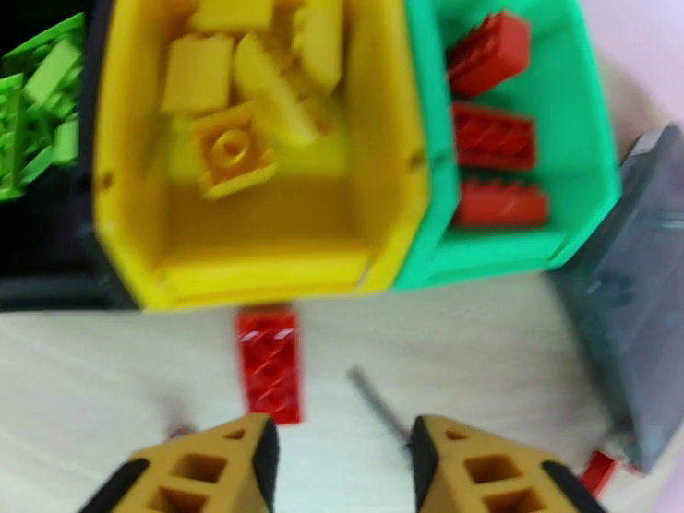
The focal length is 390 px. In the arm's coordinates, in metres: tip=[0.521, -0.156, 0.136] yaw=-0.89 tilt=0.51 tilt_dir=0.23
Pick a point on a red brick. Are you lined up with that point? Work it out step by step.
Red brick: pixel (270, 365)
Where the gripper would land: (297, 333)
Error right in the image: about -0.014 m
Error up in the image: about -0.018 m
Image right, in the arm's axes = (cos(yaw), sin(yaw)) = (cos(-0.89), sin(-0.89)) = (0.629, -0.777)
Image up, in the arm's axes = (-sin(yaw), cos(yaw)) = (0.777, 0.629)
Move = error right * image right + error up * image up = -0.014 * (0.629, -0.777) + (-0.018) * (0.777, 0.629) = (-0.023, 0.000) m
New position = tip + move = (0.521, -0.156) + (-0.023, 0.000) = (0.498, -0.156) m
Length of the move = sqrt((-0.023)^2 + 0.000^2) = 0.023 m
Lined up (within 0.02 m)? 0.023 >= 0.02, so no
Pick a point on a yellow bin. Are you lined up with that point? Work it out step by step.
Yellow bin: pixel (256, 271)
Where the gripper would land: (297, 333)
Error right in the image: about -0.020 m
Error up in the image: about 0.033 m
Image right, in the arm's axes = (cos(yaw), sin(yaw)) = (cos(-0.89), sin(-0.89)) = (0.629, -0.777)
Image up, in the arm's axes = (-sin(yaw), cos(yaw)) = (0.777, 0.629)
Move = error right * image right + error up * image up = -0.020 * (0.629, -0.777) + 0.033 * (0.777, 0.629) = (0.013, 0.036) m
New position = tip + move = (0.521, -0.156) + (0.013, 0.036) = (0.534, -0.120) m
Length of the move = sqrt(0.013^2 + 0.036^2) = 0.038 m
Lined up (within 0.02 m)? 0.038 >= 0.02, so no
